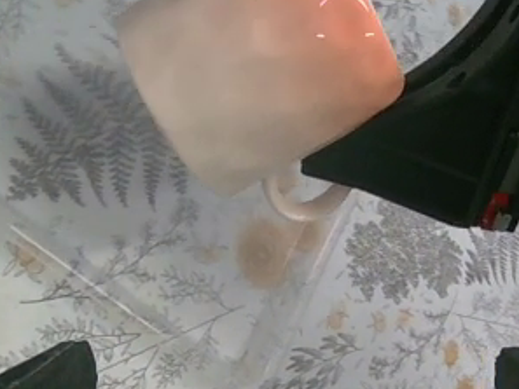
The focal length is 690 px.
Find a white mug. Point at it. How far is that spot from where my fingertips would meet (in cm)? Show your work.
Where the fingertips would meet: pixel (292, 359), depth ≈ 14.9 cm
White mug: pixel (261, 56), depth ≈ 24.3 cm
Ahead = object depth − fingertip depth = 24.3 − 14.9 = 9.4 cm
Right of the fingertips ≈ -1.2 cm
Down from the fingertips ≈ -9.6 cm
Straight-line distance = √(ahead² + right² + down²) = √(9.4² + (-1.2)² + (-9.6)²) = 13.5 cm
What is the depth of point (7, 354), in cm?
33.4
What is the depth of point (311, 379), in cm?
46.8
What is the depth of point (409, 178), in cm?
30.3
